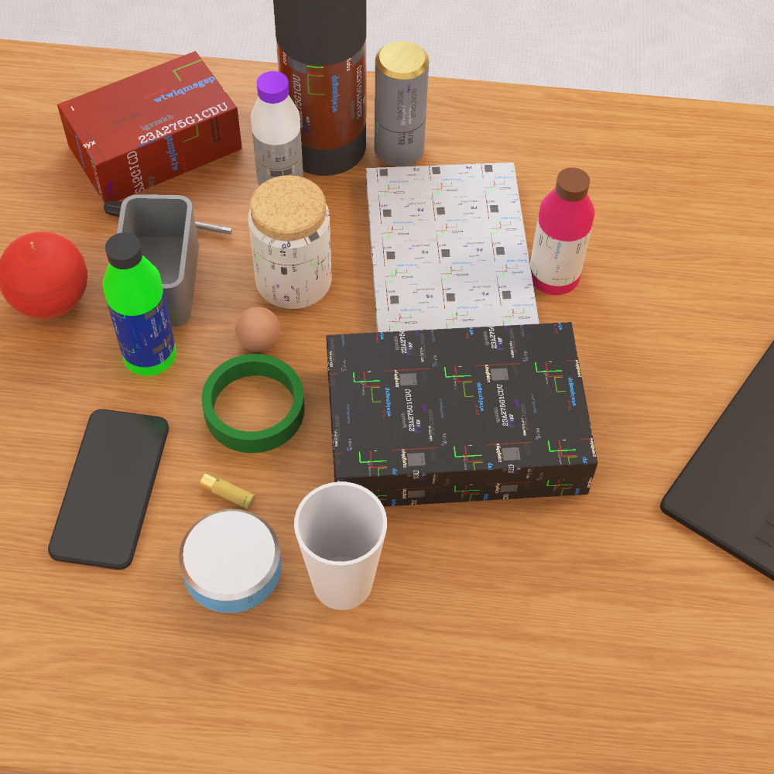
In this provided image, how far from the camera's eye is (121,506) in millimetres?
1140

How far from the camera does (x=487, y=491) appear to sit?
114.4 cm

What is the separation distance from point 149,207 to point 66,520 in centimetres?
32.9

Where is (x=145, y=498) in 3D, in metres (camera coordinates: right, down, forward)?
(-0.214, 0.099, 1.145)

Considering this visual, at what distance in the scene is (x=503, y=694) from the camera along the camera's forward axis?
106.2 centimetres

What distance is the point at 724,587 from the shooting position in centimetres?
111.6

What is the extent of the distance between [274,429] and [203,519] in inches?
4.39

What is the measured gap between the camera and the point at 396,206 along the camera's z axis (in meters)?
1.317

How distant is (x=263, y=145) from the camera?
1270 millimetres

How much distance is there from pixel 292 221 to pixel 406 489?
0.265 m

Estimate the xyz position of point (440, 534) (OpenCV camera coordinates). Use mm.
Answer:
(47, 130, 1140)

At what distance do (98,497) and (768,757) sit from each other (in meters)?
0.605

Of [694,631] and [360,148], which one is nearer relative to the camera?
[694,631]

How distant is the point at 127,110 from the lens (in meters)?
1.324

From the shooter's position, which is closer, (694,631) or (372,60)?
(694,631)

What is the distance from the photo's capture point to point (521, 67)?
2659 mm

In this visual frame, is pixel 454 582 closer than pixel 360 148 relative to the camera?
Yes
